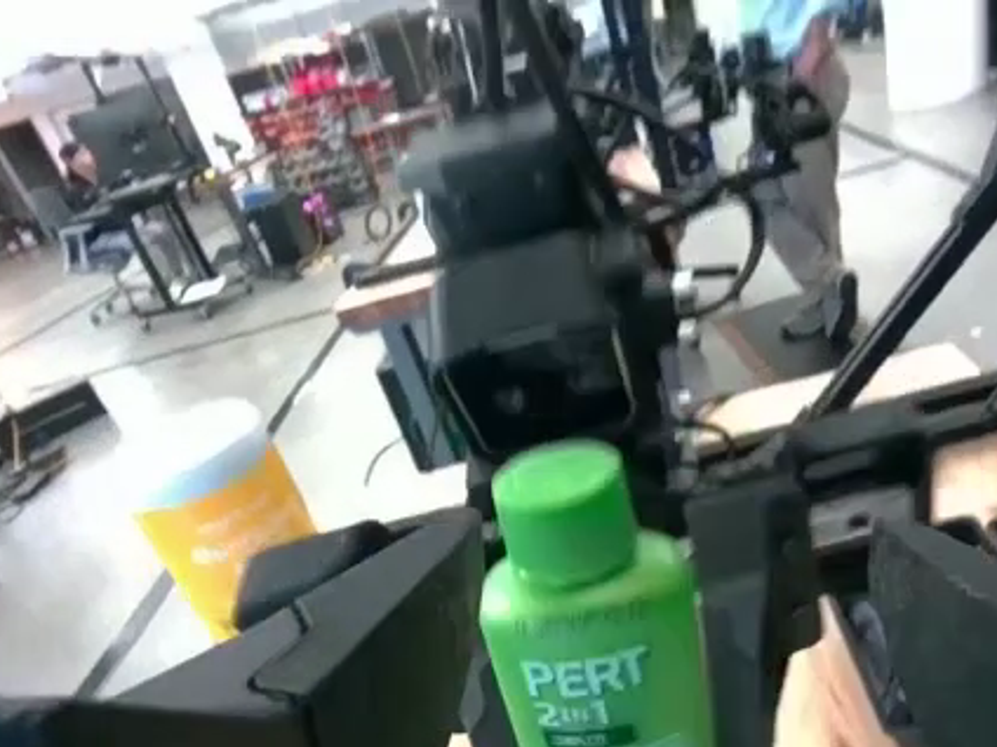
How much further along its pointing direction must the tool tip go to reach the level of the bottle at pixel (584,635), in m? Roughly 0.010 meters.
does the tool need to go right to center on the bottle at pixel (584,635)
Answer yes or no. No
